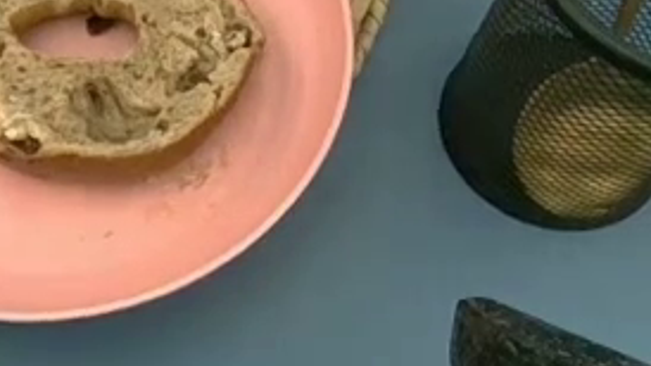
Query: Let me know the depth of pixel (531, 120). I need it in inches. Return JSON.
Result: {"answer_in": 10.0}
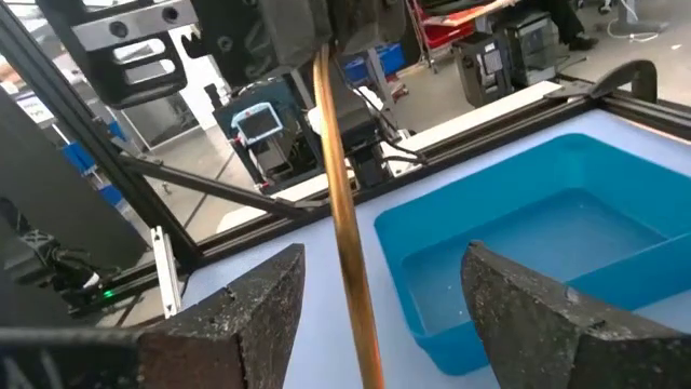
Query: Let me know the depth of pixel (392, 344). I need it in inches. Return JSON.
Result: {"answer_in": 13.4}
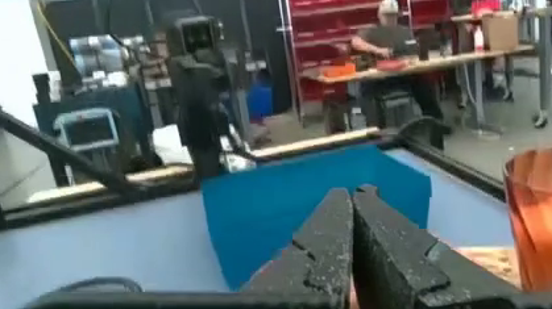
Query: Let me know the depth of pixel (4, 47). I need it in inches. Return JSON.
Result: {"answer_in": 184.8}
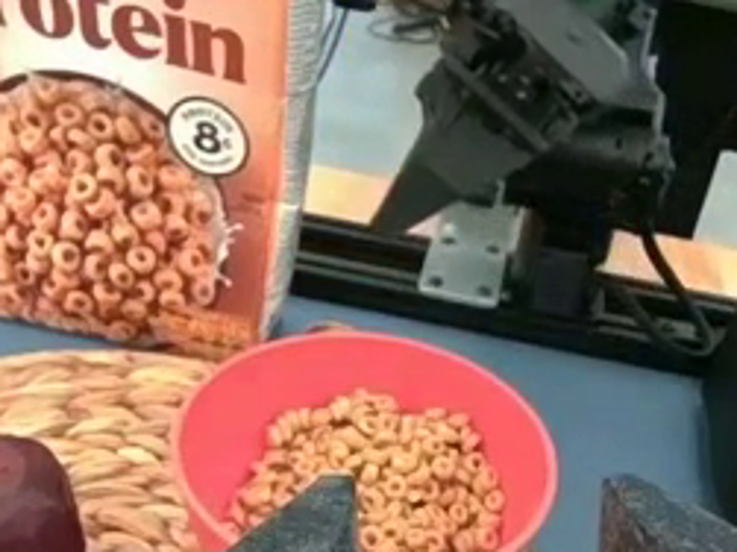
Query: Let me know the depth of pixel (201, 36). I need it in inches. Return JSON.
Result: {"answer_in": 17.3}
